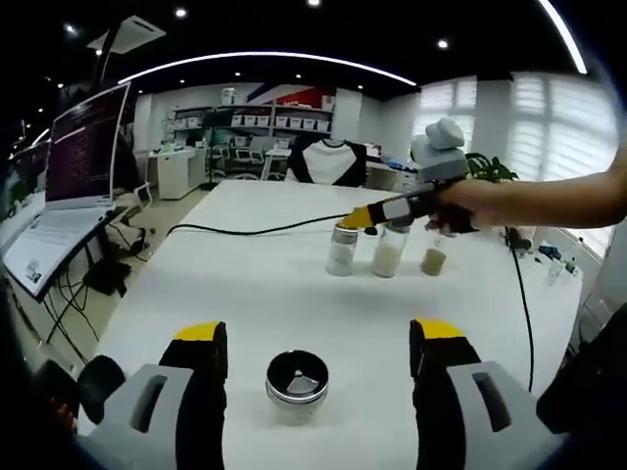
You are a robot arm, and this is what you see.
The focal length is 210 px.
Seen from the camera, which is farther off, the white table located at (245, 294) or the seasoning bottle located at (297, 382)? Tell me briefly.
The white table sits farther back.
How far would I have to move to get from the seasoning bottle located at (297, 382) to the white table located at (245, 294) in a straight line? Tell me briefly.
21.3 centimeters or so.
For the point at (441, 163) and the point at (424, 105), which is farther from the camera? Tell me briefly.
The point at (424, 105), I'd say.
